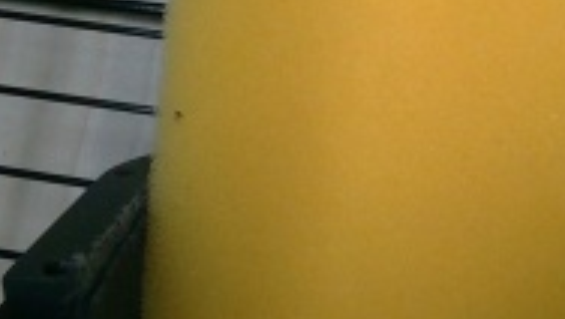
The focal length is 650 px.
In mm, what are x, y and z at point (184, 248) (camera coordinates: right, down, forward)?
(-11, 11, 80)

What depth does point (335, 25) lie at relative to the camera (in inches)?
2.99

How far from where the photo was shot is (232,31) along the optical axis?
0.078 metres

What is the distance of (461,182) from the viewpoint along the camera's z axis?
0.074 metres

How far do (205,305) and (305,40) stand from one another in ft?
0.110

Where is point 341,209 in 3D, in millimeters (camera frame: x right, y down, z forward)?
(7, 6, 76)

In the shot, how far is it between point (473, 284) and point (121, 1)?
14.2cm

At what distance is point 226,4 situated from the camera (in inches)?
3.08

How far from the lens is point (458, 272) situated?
0.244 ft

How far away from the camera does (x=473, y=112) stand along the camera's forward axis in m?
0.074

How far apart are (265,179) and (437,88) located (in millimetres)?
23

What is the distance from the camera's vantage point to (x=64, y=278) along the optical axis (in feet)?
0.221

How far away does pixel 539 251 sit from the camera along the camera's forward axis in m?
0.073

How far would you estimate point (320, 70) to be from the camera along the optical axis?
3.00 inches

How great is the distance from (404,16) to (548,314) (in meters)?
0.039

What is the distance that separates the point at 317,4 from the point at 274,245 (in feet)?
0.094

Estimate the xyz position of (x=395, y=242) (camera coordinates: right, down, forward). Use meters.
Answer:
(0.013, 0.010, 0.075)

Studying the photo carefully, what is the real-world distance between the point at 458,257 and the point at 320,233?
0.054 ft
